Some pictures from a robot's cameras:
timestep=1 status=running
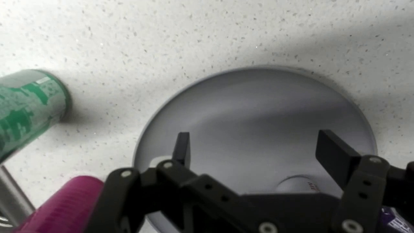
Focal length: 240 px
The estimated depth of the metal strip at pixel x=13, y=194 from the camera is 29.3 cm.
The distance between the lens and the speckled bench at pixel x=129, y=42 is 21.9 cm.
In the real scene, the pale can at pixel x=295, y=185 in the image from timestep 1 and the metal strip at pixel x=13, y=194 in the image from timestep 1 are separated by 34.1 cm, point to point.
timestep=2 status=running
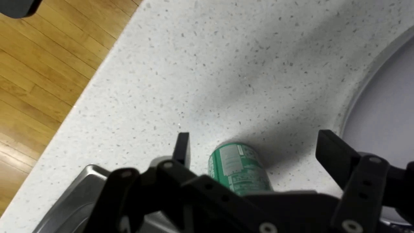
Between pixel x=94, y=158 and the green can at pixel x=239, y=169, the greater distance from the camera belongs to pixel x=94, y=158.
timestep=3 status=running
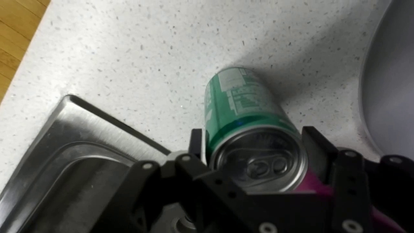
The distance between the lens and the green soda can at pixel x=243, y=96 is 15.4 cm.
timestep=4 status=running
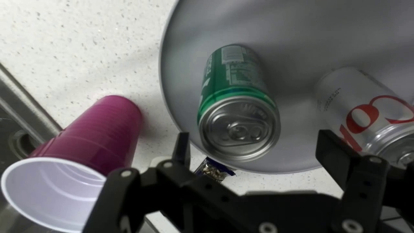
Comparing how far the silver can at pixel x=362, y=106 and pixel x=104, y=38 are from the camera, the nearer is the silver can at pixel x=362, y=106.
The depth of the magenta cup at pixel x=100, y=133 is 20.2 cm.
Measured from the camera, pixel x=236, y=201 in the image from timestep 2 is 8.0 cm away.
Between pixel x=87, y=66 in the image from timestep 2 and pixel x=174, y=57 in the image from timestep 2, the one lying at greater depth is pixel x=87, y=66 in the image from timestep 2.
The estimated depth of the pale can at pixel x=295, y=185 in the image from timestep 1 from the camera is 26.5 cm.
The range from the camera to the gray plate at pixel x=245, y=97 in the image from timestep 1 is 23.4 cm.
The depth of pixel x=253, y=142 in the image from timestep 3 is 13.1 cm.
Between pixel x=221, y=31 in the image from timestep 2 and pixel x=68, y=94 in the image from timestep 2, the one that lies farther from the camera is pixel x=68, y=94 in the image from timestep 2.
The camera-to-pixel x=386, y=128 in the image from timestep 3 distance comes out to 23.1 cm.
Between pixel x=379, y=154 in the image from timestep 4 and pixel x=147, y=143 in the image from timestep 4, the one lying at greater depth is pixel x=147, y=143 in the image from timestep 4.
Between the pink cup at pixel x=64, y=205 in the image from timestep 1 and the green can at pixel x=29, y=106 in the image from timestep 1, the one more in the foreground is the green can.
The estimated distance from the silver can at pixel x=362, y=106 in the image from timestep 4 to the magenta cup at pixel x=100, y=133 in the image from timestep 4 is 21.5 cm.
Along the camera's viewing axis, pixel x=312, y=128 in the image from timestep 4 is 28.3 cm out.
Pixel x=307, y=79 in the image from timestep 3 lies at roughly 21.5 cm from the camera.
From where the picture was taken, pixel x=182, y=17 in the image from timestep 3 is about 18.9 cm away.
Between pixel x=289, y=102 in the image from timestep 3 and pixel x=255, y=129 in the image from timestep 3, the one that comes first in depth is pixel x=255, y=129 in the image from timestep 3.
